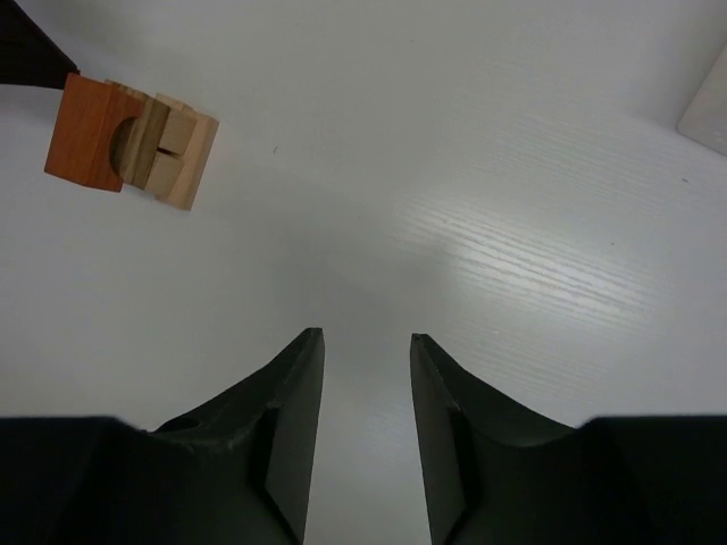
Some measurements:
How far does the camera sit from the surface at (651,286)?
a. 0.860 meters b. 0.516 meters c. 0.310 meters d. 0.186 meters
c
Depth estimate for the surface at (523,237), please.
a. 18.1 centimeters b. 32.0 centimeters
b
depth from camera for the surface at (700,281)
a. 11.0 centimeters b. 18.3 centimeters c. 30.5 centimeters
c
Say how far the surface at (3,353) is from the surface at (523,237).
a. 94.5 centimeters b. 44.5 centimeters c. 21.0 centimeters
b
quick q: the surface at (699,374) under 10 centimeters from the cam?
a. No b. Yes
a
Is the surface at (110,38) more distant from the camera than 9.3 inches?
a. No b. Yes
b
